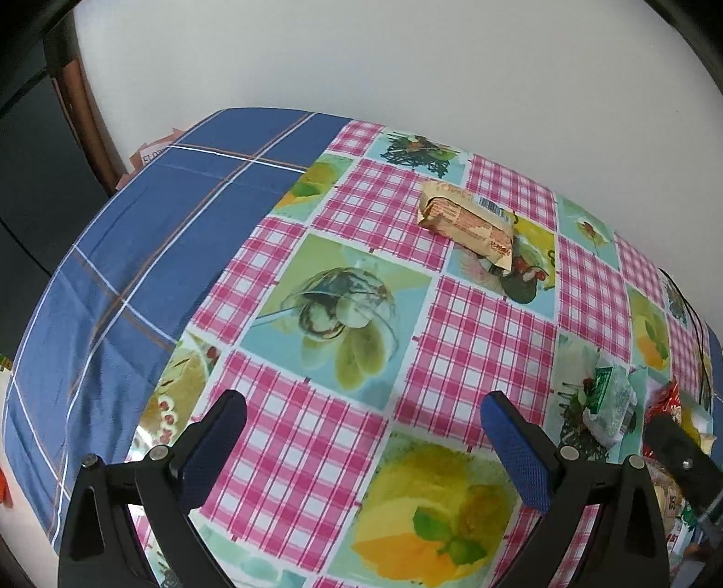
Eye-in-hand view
> Camera-to-spot at pixel (548, 171) range (centimeters)?
Around 29.7 centimetres.
> What's the z-distance of the blue plaid cloth seen at (133, 254) from the camera (centimeters)?
Around 22.9 centimetres.
> Quick one: depth of the spot at pixel (317, 293) (centimeters)?
Around 21.7 centimetres.
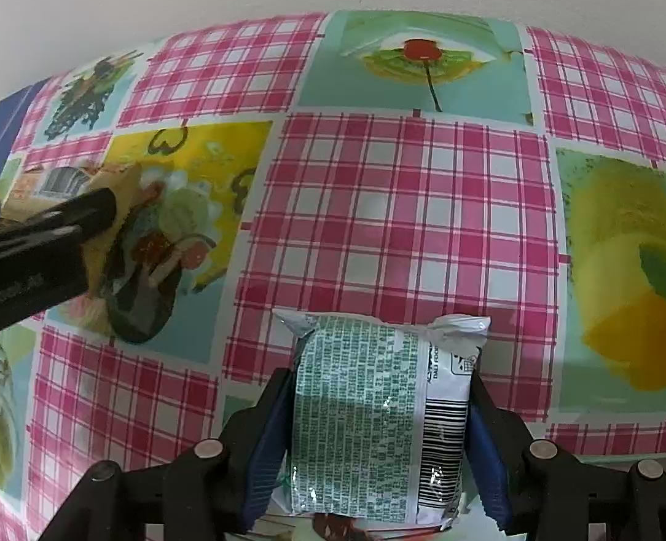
> Camera-to-tablecloth seen at (402, 213) range (centimeters)?
Around 14.3 centimetres.
> What's the z-distance of the green-and-white snack packet seen at (377, 416) from the camera (centimeters)?
Around 9.5 centimetres.
> Quick one: depth of the spot at pixel (507, 108) (centimeters)?
Around 15.1 centimetres.
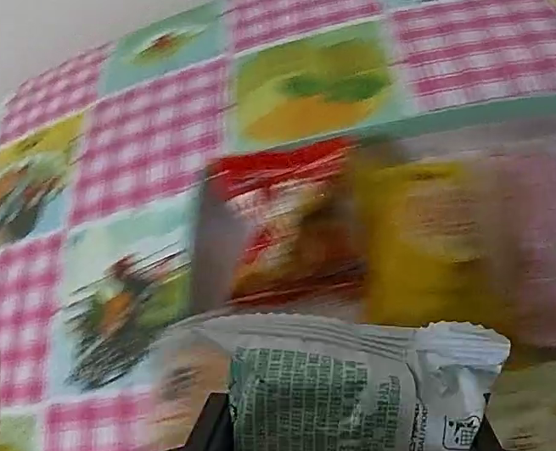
> Camera-to-spot at pixel (539, 28) range (centimeters)?
Around 30.5 centimetres.
> What's the z-distance of the spot at pixel (192, 76) from the camera (centimeters)?
Around 38.3 centimetres.
> Quick one: depth of the spot at pixel (32, 257) (centimeters)?
Around 34.4 centimetres.
